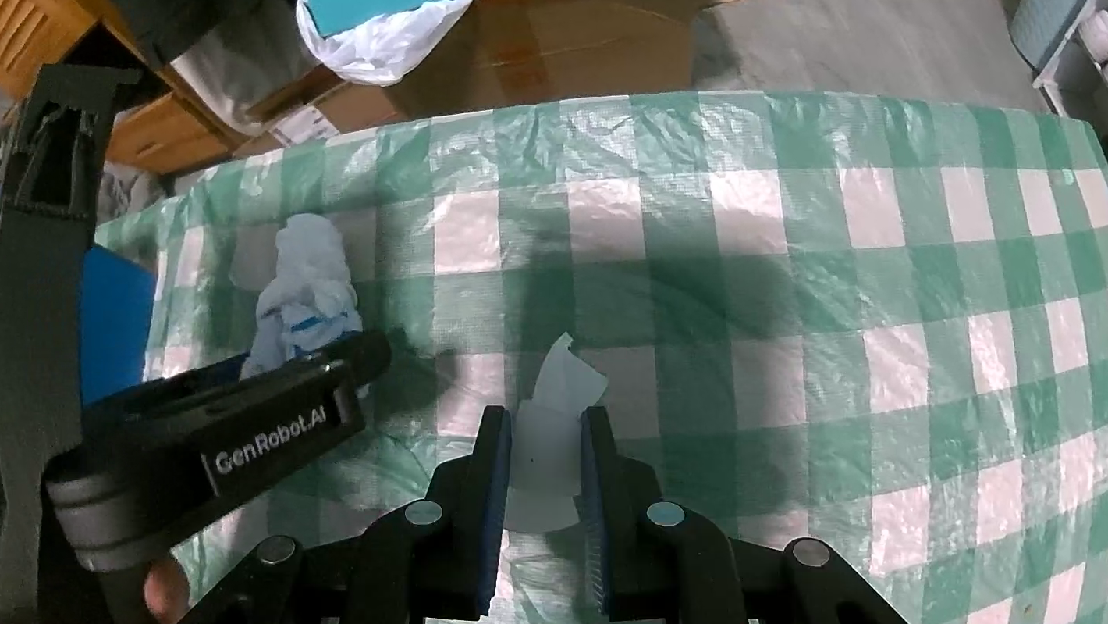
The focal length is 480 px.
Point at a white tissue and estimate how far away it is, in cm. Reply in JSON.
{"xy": [545, 461], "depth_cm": 12.3}
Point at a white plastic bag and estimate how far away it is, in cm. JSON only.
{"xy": [385, 48], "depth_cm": 33.8}
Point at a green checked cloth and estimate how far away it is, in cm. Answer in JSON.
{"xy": [866, 323], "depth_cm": 16.5}
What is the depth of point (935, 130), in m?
0.16
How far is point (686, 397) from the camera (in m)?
0.18
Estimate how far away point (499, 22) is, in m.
0.36
